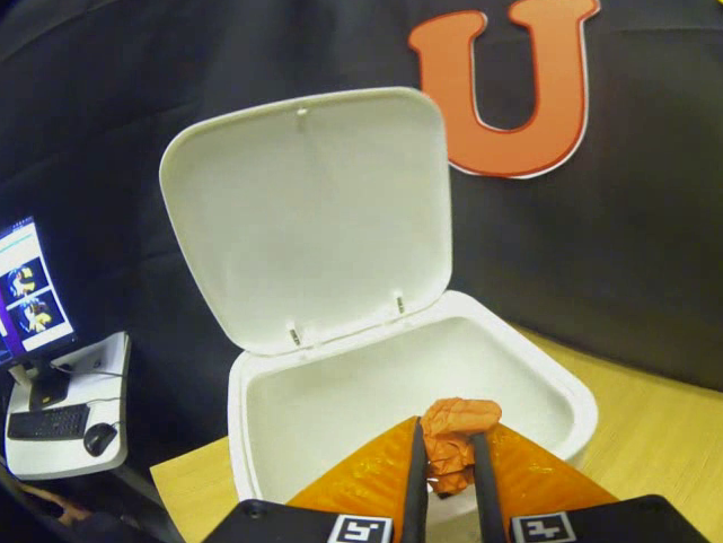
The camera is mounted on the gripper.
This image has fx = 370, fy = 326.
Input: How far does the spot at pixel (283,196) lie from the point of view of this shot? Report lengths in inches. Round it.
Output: Maybe 9 in.
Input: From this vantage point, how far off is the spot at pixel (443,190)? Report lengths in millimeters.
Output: About 250 mm.
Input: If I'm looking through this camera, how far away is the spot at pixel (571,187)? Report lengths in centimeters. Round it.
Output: Approximately 36 cm.
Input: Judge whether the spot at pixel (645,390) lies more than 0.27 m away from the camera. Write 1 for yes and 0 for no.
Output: 1
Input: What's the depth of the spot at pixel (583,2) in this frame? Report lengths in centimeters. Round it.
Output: The spot at pixel (583,2) sits about 23 cm away.
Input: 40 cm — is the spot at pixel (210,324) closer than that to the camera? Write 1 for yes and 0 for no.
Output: 0
